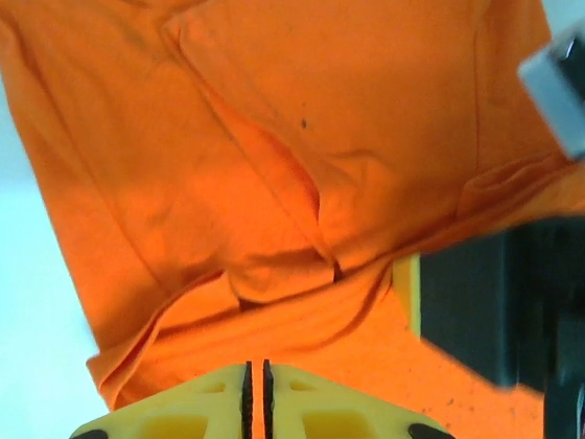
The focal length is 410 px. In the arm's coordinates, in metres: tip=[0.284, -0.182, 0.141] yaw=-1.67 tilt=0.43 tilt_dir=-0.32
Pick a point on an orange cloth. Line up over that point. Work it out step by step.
Orange cloth: pixel (242, 143)
Where the gripper would land: (234, 296)
Offset right in the image ≈ 0.006 m
Offset up in the image ≈ 0.077 m
Image right, in the arm's axes = (cos(yaw), sin(yaw)) = (cos(-1.67), sin(-1.67)) = (-0.099, -0.995)
Image up, in the arm's axes = (-sin(yaw), cos(yaw)) = (0.995, -0.099)
Move = offset right × image right + offset up × image up = 0.006 × (-0.099, -0.995) + 0.077 × (0.995, -0.099) = (0.076, -0.014) m
New position = tip + move = (0.284, -0.182) + (0.076, -0.014) = (0.360, -0.196) m
Distance to move = √(0.076² + (-0.014)²) = 0.077 m
Already lined up (within 0.02 m)? 0.077 ≥ 0.02, so no
